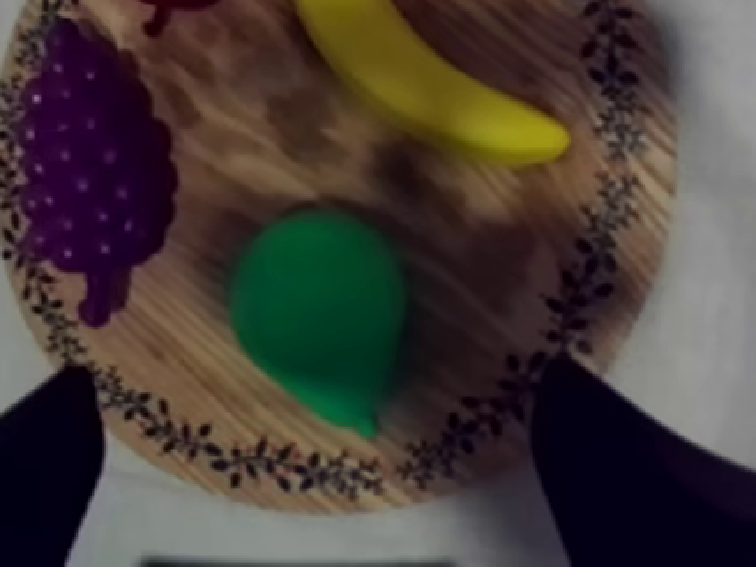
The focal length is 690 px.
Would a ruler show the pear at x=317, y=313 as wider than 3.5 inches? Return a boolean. false
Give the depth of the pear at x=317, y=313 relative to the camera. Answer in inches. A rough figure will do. It's 9 inches away.
